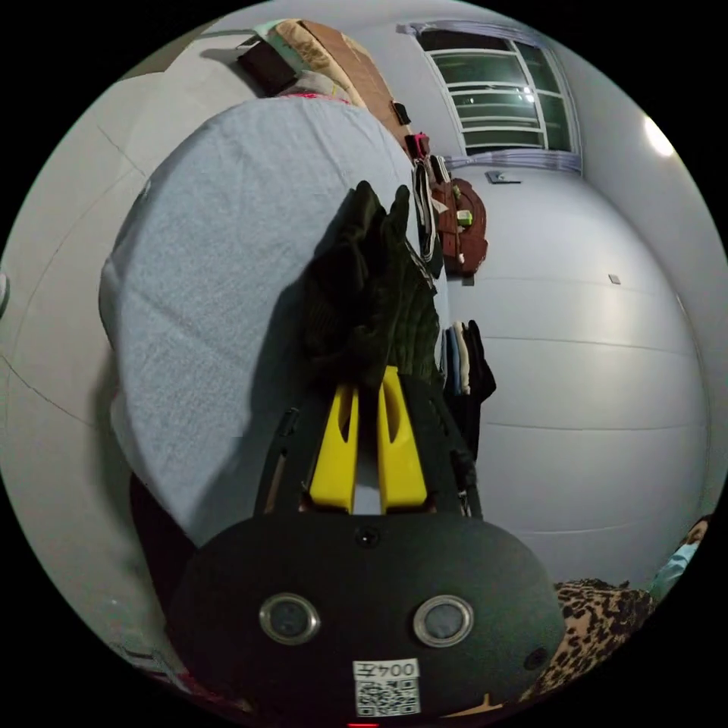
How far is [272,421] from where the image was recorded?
7.54 inches

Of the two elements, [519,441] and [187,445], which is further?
[519,441]

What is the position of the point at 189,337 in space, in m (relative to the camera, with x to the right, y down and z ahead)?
(-0.125, -0.025, 0.119)

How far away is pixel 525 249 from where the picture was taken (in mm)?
1493

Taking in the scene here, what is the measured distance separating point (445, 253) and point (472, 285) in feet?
1.188

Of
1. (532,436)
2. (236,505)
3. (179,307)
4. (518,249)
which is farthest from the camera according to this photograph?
(518,249)

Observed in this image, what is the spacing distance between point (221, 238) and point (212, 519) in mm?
233

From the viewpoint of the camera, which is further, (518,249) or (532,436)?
(518,249)

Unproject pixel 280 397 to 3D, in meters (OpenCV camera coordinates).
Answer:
(-0.085, 0.025, 0.199)

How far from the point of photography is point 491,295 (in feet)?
4.988

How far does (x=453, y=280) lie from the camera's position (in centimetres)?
174.4

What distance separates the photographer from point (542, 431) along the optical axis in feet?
3.406

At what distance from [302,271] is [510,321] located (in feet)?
5.486

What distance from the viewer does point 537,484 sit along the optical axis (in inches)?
36.97

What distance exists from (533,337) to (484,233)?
1320 mm

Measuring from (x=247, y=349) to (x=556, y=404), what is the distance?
161.2cm

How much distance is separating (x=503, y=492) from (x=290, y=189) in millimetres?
1556

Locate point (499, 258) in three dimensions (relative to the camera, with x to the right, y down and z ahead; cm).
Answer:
(124.0, -105.9, 159.9)

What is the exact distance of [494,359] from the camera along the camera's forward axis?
4.418ft

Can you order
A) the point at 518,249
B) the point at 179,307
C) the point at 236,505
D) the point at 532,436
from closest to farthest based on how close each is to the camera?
the point at 179,307, the point at 236,505, the point at 532,436, the point at 518,249

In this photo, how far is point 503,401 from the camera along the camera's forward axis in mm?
1222

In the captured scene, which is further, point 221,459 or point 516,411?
point 516,411

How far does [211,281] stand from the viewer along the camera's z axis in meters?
0.128
